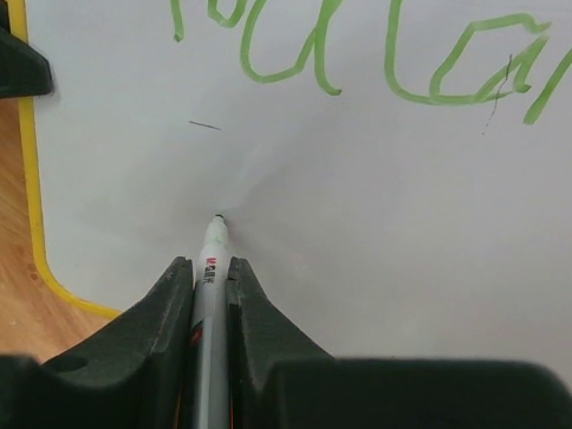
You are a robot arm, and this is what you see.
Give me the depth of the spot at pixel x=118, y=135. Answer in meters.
Somewhere near 0.179 meters.
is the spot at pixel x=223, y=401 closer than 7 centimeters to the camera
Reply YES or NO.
NO
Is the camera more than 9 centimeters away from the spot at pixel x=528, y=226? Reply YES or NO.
YES
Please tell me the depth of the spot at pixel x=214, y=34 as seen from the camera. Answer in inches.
I'd estimate 6.1 inches.
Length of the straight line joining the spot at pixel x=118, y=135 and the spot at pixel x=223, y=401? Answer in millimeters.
Close to 117 millimeters.
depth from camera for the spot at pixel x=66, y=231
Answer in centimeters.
The depth is 20.6 centimeters.
